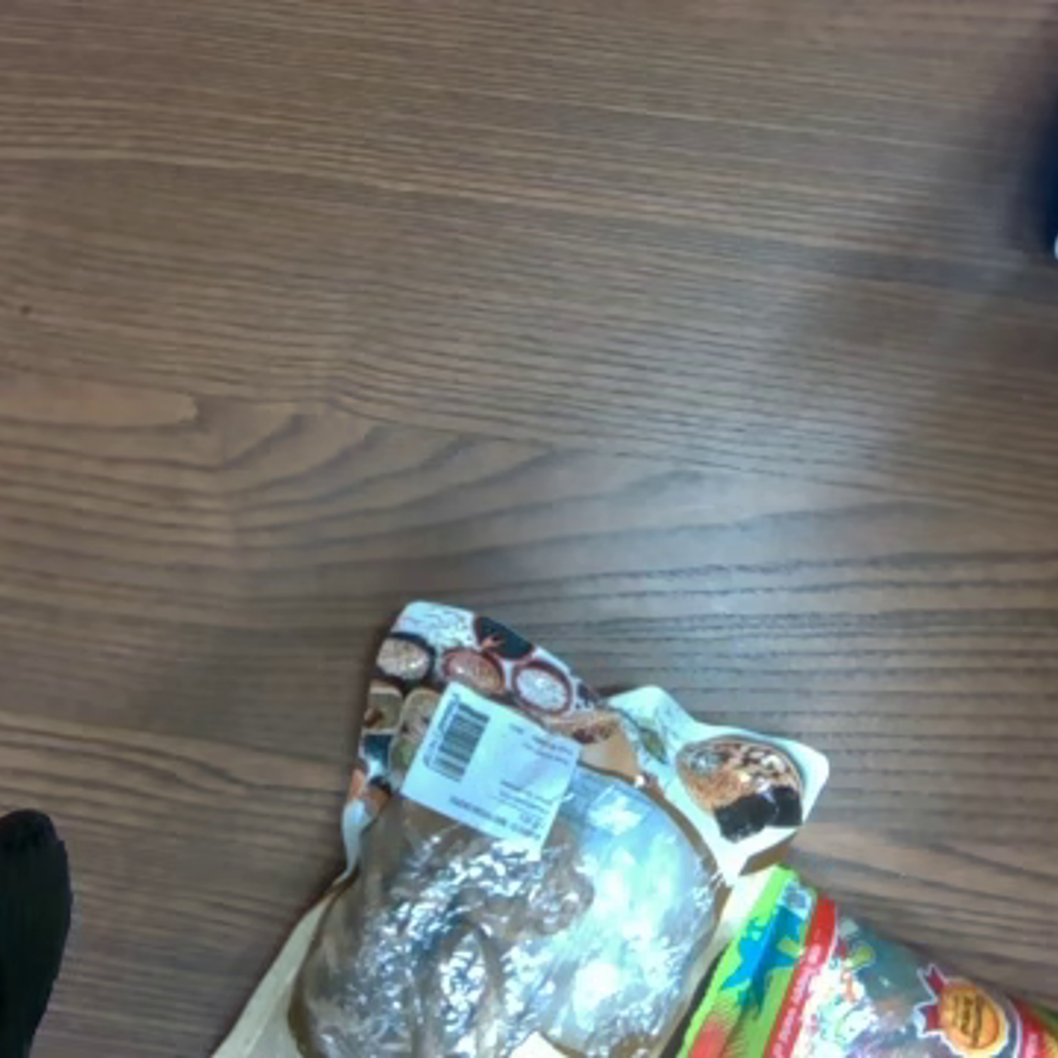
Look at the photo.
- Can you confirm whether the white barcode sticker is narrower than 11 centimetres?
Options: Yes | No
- Yes
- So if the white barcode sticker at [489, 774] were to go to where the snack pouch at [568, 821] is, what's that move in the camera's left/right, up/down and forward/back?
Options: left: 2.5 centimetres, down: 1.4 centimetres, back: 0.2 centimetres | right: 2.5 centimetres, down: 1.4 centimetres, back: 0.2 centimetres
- right: 2.5 centimetres, down: 1.4 centimetres, back: 0.2 centimetres
